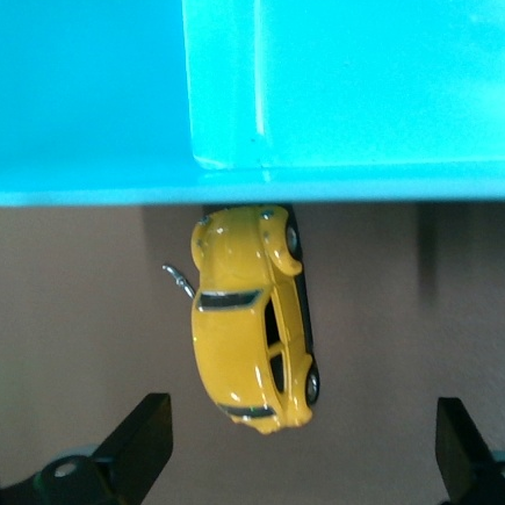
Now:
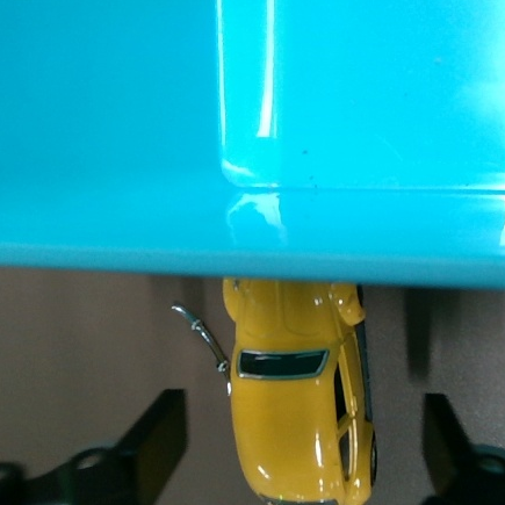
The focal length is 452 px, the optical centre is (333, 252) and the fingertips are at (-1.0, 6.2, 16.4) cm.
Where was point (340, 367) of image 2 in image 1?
[273, 302]
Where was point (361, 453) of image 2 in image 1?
[295, 375]
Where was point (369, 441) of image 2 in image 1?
[305, 368]
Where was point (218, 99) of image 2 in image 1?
[187, 99]
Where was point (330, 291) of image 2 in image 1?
[265, 247]
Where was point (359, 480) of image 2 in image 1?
[296, 399]
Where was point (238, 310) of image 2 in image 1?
[201, 262]
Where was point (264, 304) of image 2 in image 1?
[218, 257]
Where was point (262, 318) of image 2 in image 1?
[217, 268]
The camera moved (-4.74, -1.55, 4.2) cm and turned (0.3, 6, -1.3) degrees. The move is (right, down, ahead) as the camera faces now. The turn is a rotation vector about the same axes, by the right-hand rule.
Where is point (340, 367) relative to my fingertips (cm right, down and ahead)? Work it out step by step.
Match in image 1: (273, 302)
Lens distortion: small
Corrected for the turn = (273, 302) rotated by (-0.3, -6, 1.3) degrees = (223, 303)
Parallax in x = 223 − 340 = -117 px
Pixels from centre = 223 − 333 = -110 px
Depth = (focal length × move right − pixels from centre × move ahead) / parallax = (452 × (-4.74) − (-110) × 4.2) / (-117) = (-2142.48 − (-462)) / (-117) = -1680.48 / (-117) = 14.4 cm
Right of the camera = (x − centre x) × depth / focal length = (340 − 333) × 14.4 / 452 = 0.2 cm
Down from the camera = (y − centre y) × depth / focal length = (367 − 252) × 14.4 / 452 = 3.7 cm
Offset = (right, down, depth) − fingertips = (0.2, 3.7, 14.4) − (-1.0, 6.2, 16.4) = (1.2, -2.5, -2.0) cm
Between the fingers? no
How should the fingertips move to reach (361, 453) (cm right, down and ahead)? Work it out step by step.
Match in image 1: (295, 375)
Lens distortion: small
Corrected for the turn = (295, 375) rotated by (-0.3, -6, 1.3) degrees = (244, 378)
Parallax in x = 244 − 361 = -117 px
Pixels from centre = 244 − 333 = -89 px
Depth = (focal length × move right − pixels from centre × move ahead) / parallax = (452 × (-4.74) − (-89) × 4.2) / (-117) = (-2142.48 − (-373.8)) / (-117) = -1768.68 / (-117) = 15.1 cm
Right of the camera = (x − centre x) × depth / focal length = (361 − 333) × 15.1 / 452 = 0.9 cm
Down from the camera = (y − centre y) × depth / focal length = (453 − 252) × 15.1 / 452 = 6.7 cm
Offset = (right, down, depth) − fingertips = (0.9, 6.7, 15.1) − (-1.0, 6.2, 16.4) = (1.9, 0.5, -1.3) cm
Between the fingers? yes
